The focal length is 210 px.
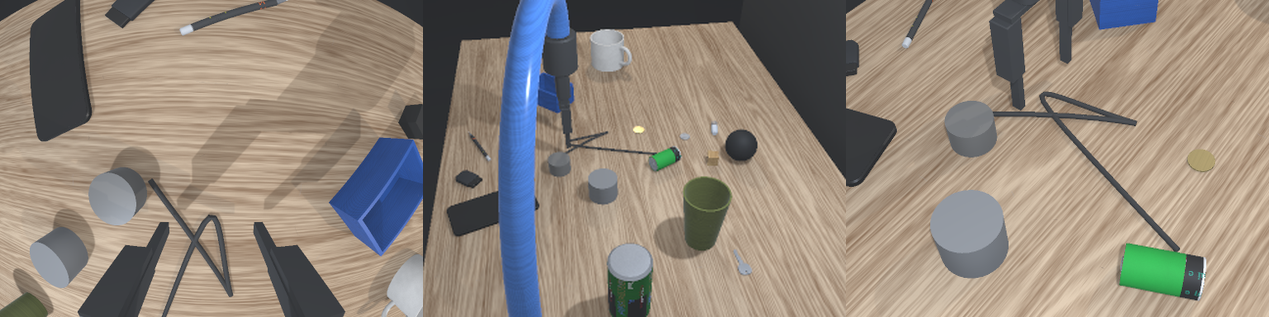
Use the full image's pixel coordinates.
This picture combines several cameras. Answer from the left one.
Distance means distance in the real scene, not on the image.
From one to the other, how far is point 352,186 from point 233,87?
0.472 ft

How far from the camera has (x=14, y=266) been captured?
199mm

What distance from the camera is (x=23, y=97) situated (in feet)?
0.56

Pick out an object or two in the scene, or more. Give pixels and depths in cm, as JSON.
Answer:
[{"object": "cylinder", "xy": [117, 195], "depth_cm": 15.1}, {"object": "pen", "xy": [229, 15], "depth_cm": 15.4}, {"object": "plug", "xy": [126, 10], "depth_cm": 15.1}, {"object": "phone", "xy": [58, 71], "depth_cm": 15.9}, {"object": "cube", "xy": [412, 121], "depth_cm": 14.6}, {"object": "tray", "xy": [372, 186], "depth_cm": 14.0}]

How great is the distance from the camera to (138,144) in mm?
175

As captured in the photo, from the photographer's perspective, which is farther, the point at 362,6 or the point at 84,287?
the point at 84,287

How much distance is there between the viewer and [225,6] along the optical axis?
15.9cm

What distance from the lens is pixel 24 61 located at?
0.16 meters

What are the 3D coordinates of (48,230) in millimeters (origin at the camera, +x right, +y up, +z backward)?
(-197, -87, -187)

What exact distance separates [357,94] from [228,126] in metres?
0.14

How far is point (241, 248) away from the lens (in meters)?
0.18

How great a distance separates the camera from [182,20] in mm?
161

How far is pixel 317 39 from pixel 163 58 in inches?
5.81

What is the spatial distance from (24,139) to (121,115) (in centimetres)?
13.9

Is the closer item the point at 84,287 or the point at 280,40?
the point at 280,40

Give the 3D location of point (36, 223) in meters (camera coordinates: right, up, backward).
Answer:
(-0.220, -0.081, -0.187)

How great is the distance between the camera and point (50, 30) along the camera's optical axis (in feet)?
0.50

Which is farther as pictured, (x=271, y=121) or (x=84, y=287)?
(x=84, y=287)
